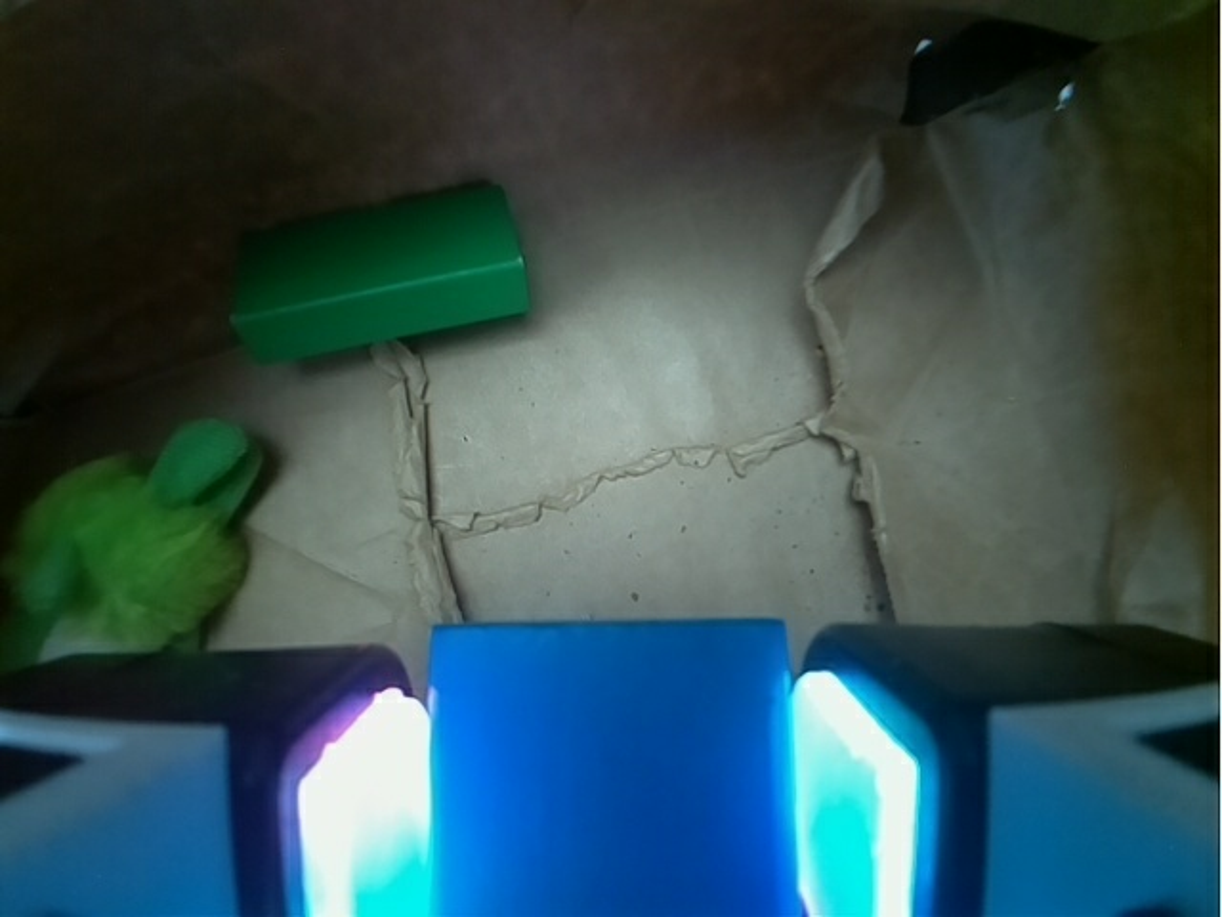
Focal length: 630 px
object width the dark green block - 3.2 centimeters.
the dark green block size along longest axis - 6.4 centimeters.
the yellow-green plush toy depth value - 12.6 centimeters.
